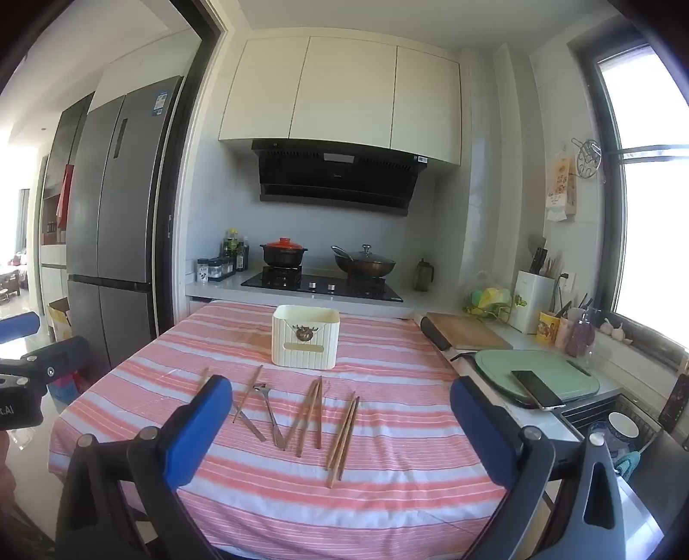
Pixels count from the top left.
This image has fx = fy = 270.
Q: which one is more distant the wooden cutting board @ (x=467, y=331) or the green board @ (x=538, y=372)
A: The wooden cutting board is deeper.
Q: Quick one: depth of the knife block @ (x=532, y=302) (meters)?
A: About 0.867 metres.
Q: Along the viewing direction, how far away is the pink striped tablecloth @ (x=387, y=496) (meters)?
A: Approximately 0.288 metres.
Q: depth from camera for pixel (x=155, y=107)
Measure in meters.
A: About 0.793 metres from the camera.
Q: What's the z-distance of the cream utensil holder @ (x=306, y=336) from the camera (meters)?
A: I'd estimate 0.616 metres.
